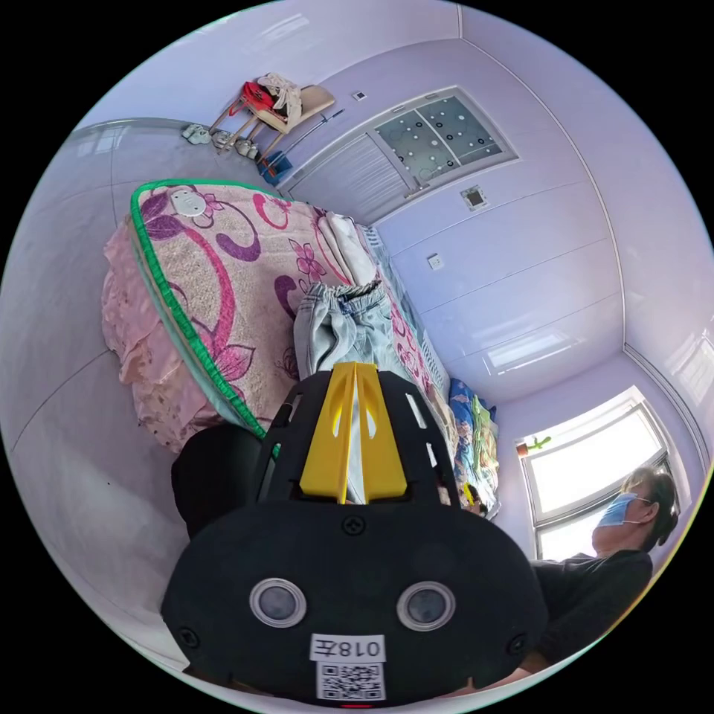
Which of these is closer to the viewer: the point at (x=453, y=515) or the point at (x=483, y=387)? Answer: It's the point at (x=453, y=515).
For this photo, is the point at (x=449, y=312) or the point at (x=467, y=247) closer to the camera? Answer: The point at (x=467, y=247), I think.
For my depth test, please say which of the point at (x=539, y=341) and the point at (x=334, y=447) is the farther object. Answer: I think the point at (x=539, y=341).
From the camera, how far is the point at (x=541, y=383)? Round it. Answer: It's roughly 1.8 meters from the lens.
